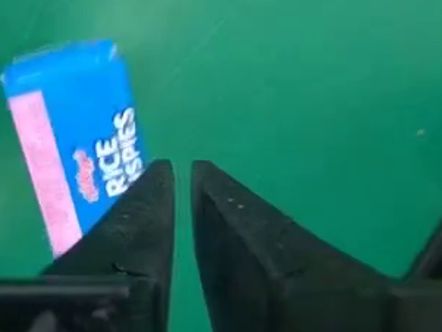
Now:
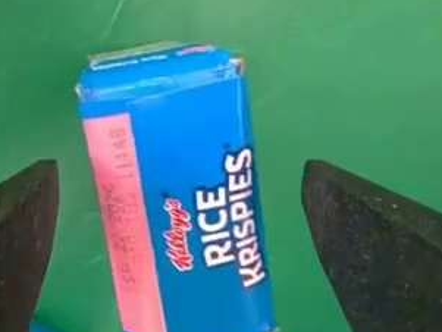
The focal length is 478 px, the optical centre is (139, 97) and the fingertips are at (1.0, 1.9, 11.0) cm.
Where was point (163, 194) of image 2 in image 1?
[72, 147]
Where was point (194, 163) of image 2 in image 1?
[91, 122]
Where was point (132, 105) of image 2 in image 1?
[43, 85]
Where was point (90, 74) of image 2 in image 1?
[11, 67]
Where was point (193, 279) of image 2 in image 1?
[99, 207]
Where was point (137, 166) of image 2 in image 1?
[51, 129]
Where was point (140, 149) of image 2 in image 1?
[51, 116]
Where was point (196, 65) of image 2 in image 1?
[87, 53]
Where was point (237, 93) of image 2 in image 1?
[119, 69]
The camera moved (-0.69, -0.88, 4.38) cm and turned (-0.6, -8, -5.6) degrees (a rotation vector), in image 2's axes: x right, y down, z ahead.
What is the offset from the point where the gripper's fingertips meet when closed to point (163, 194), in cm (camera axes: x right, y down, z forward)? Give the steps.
Same point in image 1: (72, 147)
Lens distortion: small
Corrected for the turn = (72, 147) rotated by (0.6, 8, 5.6) degrees = (135, 138)
Shift in y = 138 - 194 = -56 px
Pixels from centre = 138 - 97 = 41 px
Depth = (focal length * move down - pixels from centre * move ahead) / shift = (478 * (-0.88) - 41 * 4.38) / (-56) = (-420.64 - 179.58) / (-56) = -600.22 / (-56) = 10.7 cm
Right of the camera = (x - centre x) * depth / focal length = (163 - 139) * 10.7 / 478 = 0.5 cm
Down from the camera = (y - centre y) * depth / focal length = (194 - 97) * 10.7 / 478 = 2.2 cm
Offset = (right, down, depth) - fingertips = (0.5, 2.2, 10.7) - (1.0, 1.9, 11.0) = (-0.5, 0.3, -0.3) cm
If I closed now, would that point be between the fingertips? yes
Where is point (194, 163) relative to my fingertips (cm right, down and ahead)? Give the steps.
Same point in image 1: (91, 122)
Lens distortion: small
Corrected for the turn = (91, 122) rotated by (0.6, 8, 5.6) degrees = (156, 115)
Shift in y = 115 - 163 = -48 px
Pixels from centre = 115 - 97 = 18 px
Depth = (focal length * move down - pixels from centre * move ahead) / shift = (478 * (-0.88) - 18 * 4.38) / (-48) = (-420.64 - 78.84) / (-48) = -499.48 / (-48) = 10.4 cm
Right of the camera = (x - centre x) * depth / focal length = (194 - 139) * 10.4 / 478 = 1.2 cm
Down from the camera = (y - centre y) * depth / focal length = (163 - 97) * 10.4 / 478 = 1.4 cm
Offset = (right, down, depth) - fingertips = (1.2, 1.4, 10.4) - (1.0, 1.9, 11.0) = (0.2, -0.5, -0.6) cm
If I closed now, would that point be between the fingertips? yes
